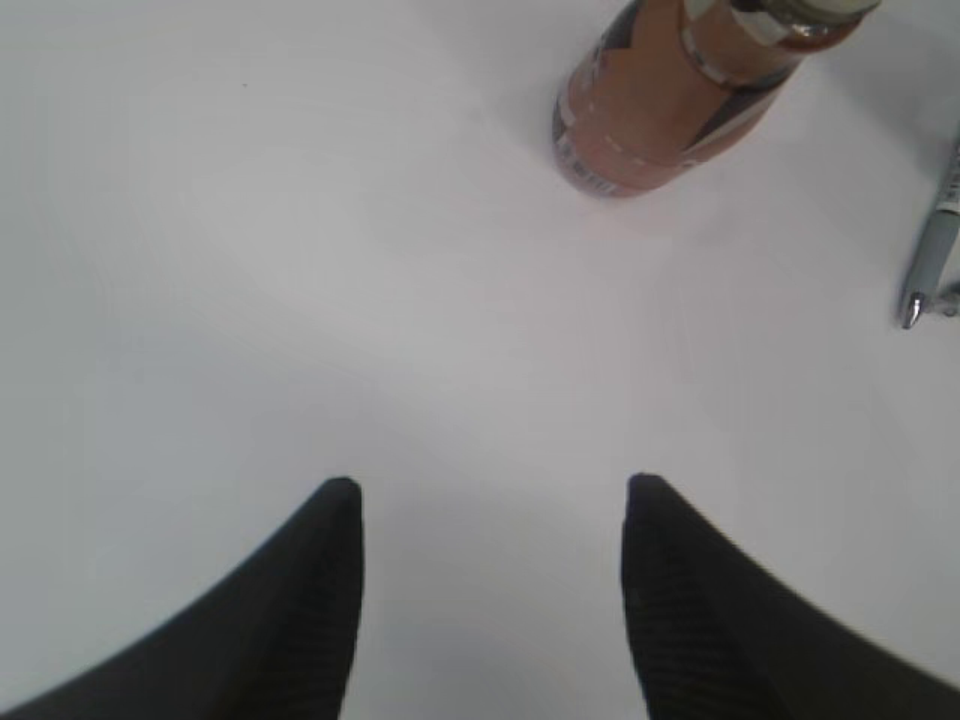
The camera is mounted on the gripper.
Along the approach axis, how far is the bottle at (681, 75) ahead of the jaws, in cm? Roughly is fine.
Close to 12 centimetres.
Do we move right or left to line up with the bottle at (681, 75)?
Right, that's it.
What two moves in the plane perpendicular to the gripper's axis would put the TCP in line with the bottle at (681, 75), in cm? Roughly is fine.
The gripper should go 5 centimetres right and 7 centimetres up.
